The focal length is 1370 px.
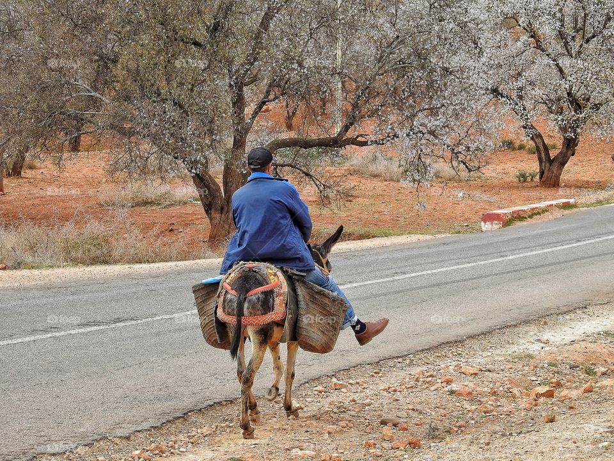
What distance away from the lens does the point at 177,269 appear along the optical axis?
77.9 feet

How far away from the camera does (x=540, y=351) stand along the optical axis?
15.0 metres

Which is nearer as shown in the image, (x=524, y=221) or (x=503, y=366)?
(x=503, y=366)

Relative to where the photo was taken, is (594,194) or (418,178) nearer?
(418,178)

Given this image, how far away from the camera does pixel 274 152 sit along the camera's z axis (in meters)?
36.6

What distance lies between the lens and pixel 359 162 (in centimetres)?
6931

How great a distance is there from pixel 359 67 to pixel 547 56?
65.9 ft

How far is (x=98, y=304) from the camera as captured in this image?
18297mm

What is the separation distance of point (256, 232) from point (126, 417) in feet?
6.53

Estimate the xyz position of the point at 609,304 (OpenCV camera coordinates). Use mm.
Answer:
(4187, 1023, 19016)

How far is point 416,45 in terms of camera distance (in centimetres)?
3269

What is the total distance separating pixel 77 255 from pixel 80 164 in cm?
4676

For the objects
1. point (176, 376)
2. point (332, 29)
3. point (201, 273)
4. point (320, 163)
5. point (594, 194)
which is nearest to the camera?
point (176, 376)

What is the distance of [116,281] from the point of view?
70.8 feet

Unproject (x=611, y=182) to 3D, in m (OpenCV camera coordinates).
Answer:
(12.98, -2.03, 58.56)

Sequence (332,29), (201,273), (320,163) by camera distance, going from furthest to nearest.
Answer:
(320,163) > (332,29) > (201,273)

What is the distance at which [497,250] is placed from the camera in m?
26.9

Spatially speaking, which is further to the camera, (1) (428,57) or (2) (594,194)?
(2) (594,194)

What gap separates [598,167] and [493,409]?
60966 millimetres

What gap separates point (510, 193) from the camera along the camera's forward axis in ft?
177

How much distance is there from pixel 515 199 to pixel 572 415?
132ft

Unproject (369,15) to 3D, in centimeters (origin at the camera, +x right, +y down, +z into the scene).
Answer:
(149, -506, 3237)

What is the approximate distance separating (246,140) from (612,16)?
1950cm
